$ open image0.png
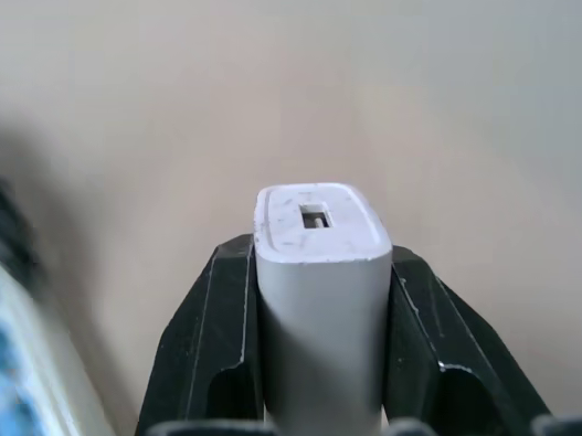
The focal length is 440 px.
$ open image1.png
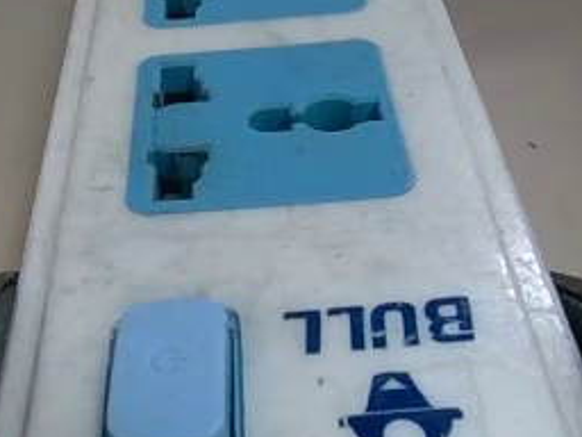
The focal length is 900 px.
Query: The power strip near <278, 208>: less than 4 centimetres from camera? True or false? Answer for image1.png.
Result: false
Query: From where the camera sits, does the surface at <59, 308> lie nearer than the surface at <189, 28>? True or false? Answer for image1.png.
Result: true
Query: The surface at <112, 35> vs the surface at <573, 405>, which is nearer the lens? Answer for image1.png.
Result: the surface at <573, 405>
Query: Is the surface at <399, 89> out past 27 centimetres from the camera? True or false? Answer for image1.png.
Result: false
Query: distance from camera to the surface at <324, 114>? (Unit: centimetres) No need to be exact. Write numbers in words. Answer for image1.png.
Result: twelve centimetres
